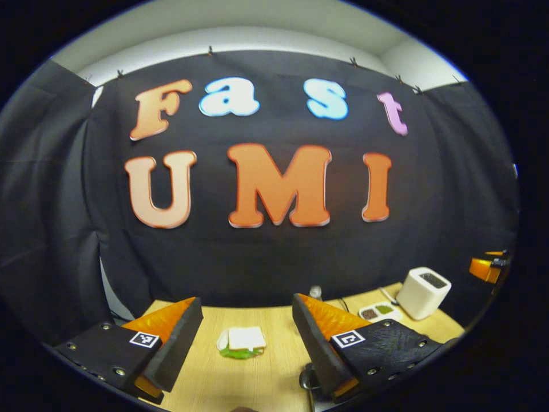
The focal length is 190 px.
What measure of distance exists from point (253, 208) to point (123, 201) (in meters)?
0.428

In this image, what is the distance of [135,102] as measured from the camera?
387 millimetres

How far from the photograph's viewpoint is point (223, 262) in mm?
502

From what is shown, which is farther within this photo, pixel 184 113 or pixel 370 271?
pixel 370 271

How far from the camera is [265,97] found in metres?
0.440

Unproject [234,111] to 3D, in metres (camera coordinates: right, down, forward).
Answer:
(-0.100, -0.298, 0.437)

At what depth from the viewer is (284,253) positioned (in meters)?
0.518

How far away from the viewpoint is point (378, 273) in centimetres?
59.0

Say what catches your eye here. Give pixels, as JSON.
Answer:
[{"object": "dark pot handle", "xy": [305, 380]}, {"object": "light wooden table", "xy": [198, 383]}, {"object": "small plate", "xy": [222, 342]}]

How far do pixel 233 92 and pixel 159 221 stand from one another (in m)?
0.493

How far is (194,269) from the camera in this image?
49.6cm

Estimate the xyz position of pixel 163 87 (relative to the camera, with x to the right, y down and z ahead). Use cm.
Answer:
(-33.9, -45.3, 39.7)

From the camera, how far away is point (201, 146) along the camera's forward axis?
44.5cm

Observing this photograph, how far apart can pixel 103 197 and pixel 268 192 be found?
575mm

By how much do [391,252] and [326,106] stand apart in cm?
60.8

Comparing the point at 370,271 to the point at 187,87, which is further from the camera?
the point at 370,271

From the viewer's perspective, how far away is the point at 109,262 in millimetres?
464
